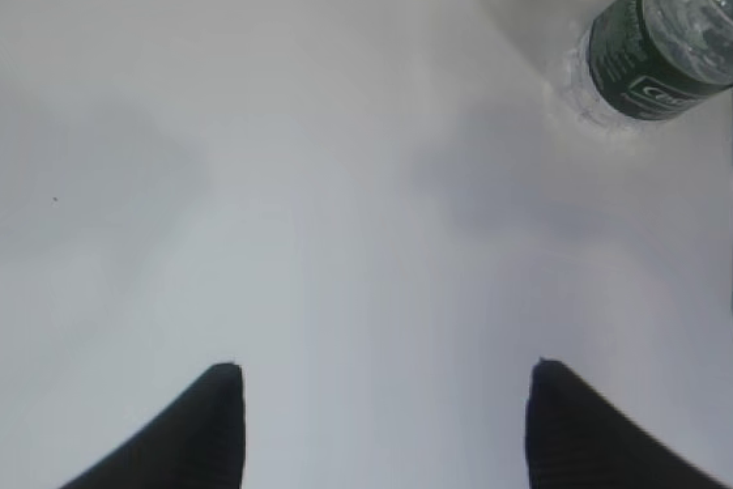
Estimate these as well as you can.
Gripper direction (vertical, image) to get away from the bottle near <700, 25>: down.
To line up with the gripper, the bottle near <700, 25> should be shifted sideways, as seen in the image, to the left.
